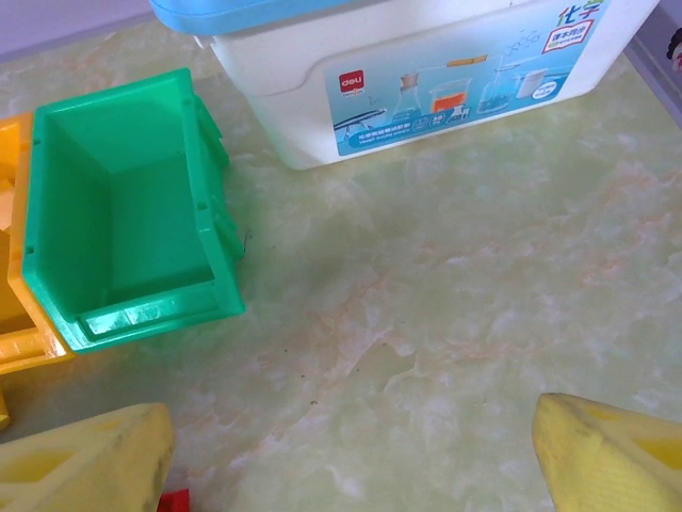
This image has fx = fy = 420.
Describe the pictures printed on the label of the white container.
laboratory glassware
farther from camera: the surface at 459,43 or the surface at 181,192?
the surface at 181,192
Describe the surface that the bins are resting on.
a pale green, marbled surface
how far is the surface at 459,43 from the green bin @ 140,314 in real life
268 mm
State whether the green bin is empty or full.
empty
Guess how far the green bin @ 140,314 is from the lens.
276 mm
